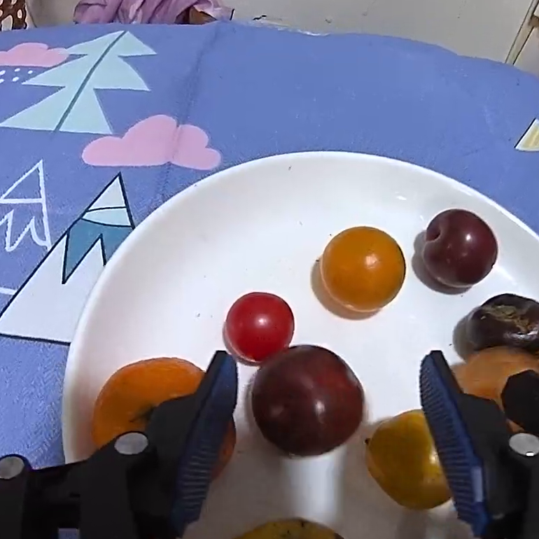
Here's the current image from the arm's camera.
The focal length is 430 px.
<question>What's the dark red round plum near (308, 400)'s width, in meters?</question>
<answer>0.038 m</answer>
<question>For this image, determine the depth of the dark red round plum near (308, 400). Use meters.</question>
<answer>0.133 m</answer>
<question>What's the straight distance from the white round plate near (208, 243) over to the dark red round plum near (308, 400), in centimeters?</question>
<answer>8.8 cm</answer>
